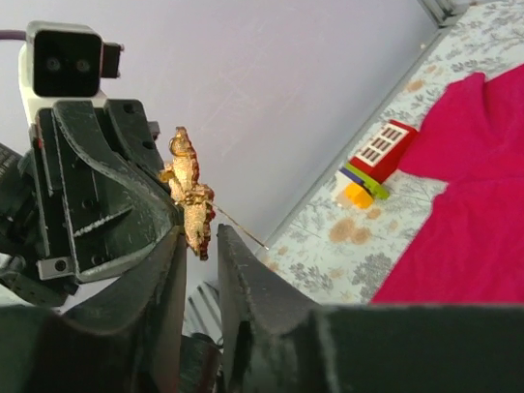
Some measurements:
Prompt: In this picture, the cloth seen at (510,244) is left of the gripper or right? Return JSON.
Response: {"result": "right"}

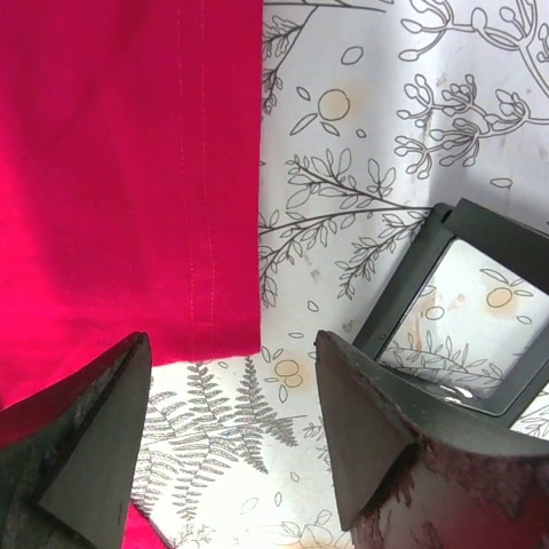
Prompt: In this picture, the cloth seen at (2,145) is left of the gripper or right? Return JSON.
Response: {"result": "left"}

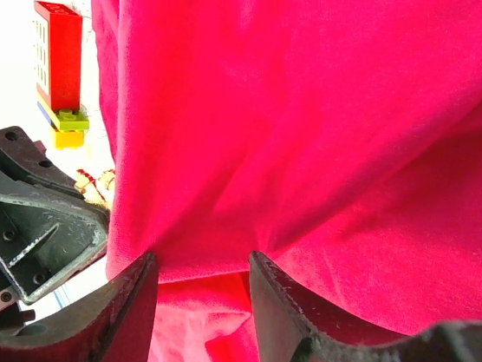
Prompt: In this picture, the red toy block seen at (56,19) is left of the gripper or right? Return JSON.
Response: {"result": "left"}

